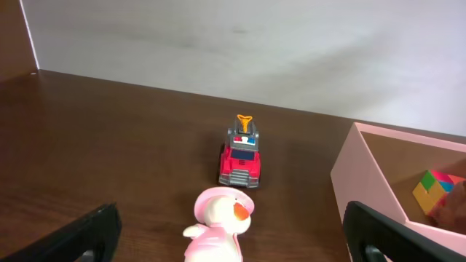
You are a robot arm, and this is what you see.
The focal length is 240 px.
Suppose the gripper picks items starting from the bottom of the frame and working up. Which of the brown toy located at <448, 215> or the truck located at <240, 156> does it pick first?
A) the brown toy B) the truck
A) the brown toy
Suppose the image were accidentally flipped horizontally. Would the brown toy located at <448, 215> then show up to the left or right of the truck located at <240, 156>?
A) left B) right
A) left
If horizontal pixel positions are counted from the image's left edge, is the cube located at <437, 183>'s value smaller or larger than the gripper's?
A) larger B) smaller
A) larger
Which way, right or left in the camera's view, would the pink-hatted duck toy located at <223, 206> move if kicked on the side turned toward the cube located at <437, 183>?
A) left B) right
A) left
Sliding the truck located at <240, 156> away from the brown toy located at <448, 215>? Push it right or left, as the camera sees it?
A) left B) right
A) left
